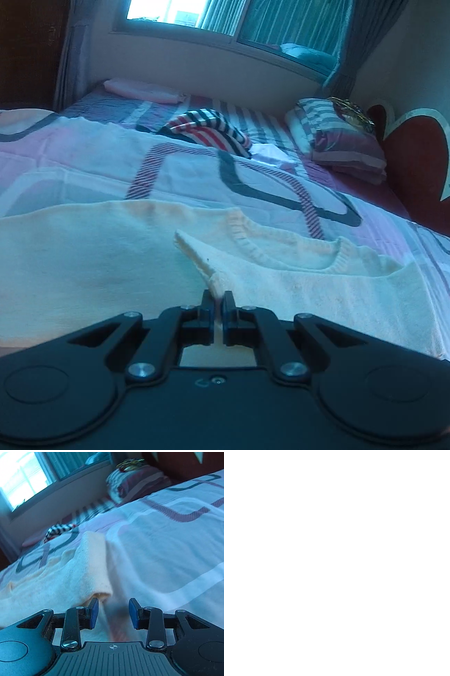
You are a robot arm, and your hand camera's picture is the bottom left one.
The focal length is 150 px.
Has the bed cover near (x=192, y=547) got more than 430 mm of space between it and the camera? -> No
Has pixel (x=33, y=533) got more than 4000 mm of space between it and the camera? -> No
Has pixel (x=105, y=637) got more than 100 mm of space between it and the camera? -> Yes
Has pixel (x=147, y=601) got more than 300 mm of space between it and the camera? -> No
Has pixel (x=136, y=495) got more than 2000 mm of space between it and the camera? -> No
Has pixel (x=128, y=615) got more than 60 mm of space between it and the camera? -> Yes
